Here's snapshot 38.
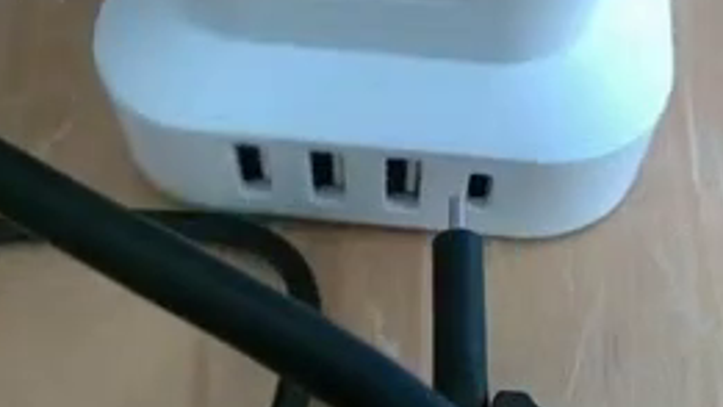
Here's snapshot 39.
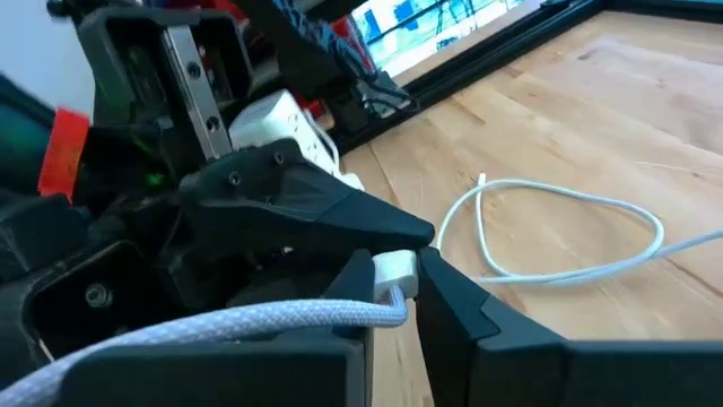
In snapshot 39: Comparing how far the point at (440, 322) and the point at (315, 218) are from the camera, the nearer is the point at (440, 322).
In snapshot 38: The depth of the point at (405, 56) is 12.4 cm.
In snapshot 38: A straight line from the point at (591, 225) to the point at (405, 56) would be 4.1 cm long.
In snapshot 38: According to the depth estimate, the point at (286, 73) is 12.5 cm from the camera.
